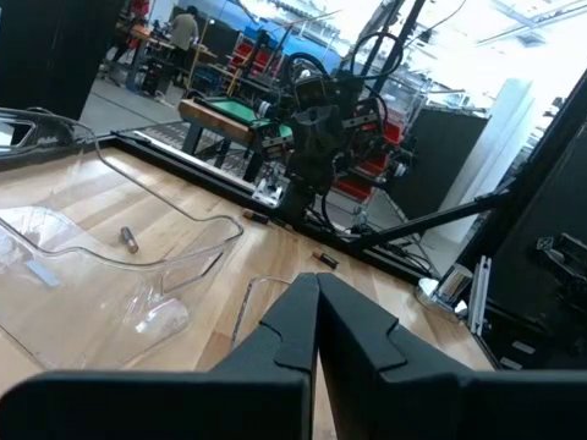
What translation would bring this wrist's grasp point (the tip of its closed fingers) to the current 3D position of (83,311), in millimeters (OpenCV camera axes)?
(-188, 58, 224)

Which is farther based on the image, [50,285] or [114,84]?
[114,84]

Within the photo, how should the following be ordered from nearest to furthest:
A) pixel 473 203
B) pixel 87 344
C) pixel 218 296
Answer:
pixel 87 344
pixel 218 296
pixel 473 203

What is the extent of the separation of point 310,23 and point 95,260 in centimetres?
406.8

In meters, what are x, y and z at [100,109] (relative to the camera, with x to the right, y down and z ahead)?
(-1.827, -1.048, 3.699)

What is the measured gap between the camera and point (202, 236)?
563 millimetres

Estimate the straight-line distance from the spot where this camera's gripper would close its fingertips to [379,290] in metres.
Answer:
0.596

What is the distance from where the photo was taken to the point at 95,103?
3833mm

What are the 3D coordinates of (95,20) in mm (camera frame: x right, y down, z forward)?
(-1282, -1297, 2527)

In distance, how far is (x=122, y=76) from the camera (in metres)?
4.574

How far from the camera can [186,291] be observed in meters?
0.425

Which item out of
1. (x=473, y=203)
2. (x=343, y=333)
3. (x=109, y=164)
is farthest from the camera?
(x=473, y=203)

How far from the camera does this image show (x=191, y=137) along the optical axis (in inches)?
77.37

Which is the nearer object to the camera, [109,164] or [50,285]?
[50,285]

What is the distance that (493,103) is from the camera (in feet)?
15.440

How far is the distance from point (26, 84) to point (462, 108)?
14.943 ft

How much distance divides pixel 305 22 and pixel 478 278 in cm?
381.5

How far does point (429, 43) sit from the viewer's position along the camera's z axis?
4858mm

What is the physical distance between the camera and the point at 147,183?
0.653m

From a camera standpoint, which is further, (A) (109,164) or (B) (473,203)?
(B) (473,203)

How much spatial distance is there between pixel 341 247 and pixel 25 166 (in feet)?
1.759

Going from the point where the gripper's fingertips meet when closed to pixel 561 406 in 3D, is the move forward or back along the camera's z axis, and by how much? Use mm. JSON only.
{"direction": "back", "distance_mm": 73}

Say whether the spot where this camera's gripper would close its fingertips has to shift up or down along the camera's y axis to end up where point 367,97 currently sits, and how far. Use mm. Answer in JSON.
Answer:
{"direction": "up", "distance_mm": 214}

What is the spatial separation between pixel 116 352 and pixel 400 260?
621 millimetres

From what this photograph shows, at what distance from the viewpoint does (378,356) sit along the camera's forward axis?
0.063 m

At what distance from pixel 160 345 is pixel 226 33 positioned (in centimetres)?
454.7

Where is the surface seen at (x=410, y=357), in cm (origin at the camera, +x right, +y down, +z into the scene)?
(1.8, 2.2, 6.2)
